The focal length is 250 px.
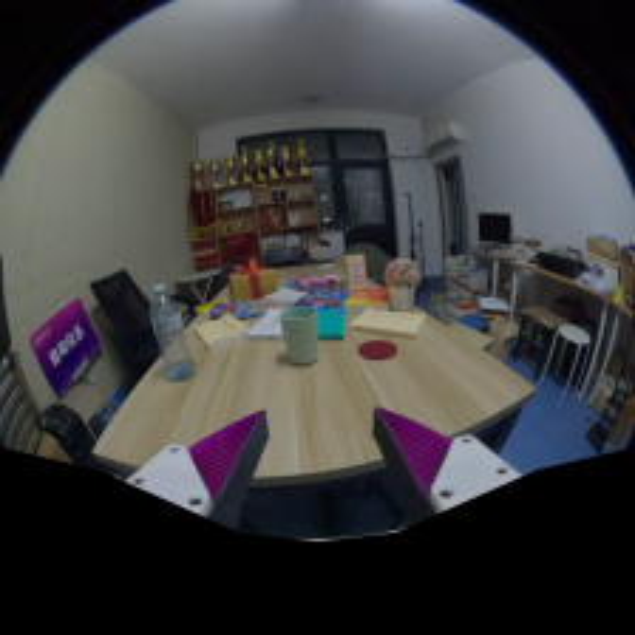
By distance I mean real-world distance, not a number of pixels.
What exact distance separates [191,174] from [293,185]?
156.3cm

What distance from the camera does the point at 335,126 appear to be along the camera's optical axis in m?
2.98

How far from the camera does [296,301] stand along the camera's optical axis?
91.3cm

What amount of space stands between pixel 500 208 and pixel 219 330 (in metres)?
2.93

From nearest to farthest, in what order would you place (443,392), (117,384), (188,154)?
(443,392) < (117,384) < (188,154)

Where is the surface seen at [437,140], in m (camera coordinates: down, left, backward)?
(-2.607, -1.763, -2.624)

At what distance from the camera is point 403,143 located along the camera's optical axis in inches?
123.52

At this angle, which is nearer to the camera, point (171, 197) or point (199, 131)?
point (171, 197)

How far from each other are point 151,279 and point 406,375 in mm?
2558

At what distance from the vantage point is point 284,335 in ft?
1.67

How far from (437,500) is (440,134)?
3.98m

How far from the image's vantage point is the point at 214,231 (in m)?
3.11

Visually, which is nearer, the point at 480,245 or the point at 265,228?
the point at 480,245

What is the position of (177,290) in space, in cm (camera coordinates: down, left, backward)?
(-31.2, 173.0, -265.8)

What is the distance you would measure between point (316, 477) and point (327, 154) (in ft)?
12.88

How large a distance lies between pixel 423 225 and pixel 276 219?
2.37 m

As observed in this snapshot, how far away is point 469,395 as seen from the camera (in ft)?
1.18

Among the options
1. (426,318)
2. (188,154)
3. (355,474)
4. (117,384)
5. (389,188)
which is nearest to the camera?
(355,474)

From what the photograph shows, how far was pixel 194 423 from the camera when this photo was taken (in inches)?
14.08

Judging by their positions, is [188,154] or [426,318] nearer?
[426,318]

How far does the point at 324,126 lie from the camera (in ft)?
9.72

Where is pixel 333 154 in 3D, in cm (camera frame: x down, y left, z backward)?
(-245.0, -21.2, -317.4)

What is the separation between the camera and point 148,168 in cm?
177.5
